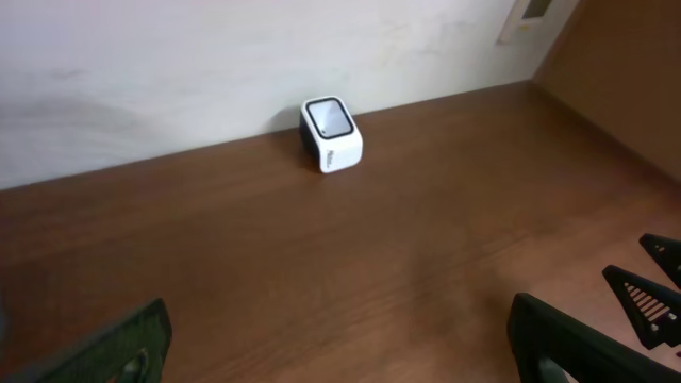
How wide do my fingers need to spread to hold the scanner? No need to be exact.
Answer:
Approx. 105 millimetres
